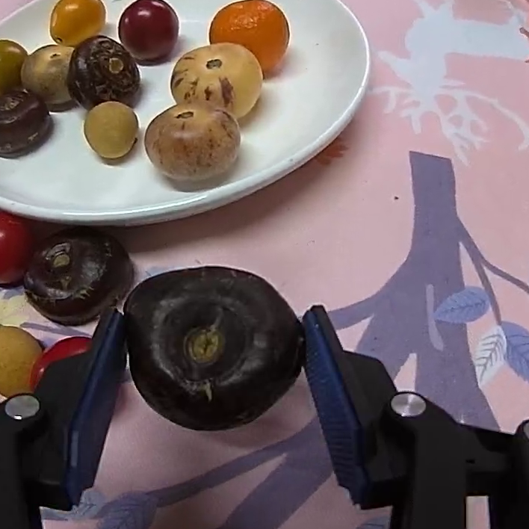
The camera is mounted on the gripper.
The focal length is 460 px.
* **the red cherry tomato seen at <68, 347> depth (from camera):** 0.145 metres
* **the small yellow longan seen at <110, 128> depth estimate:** 0.214 metres
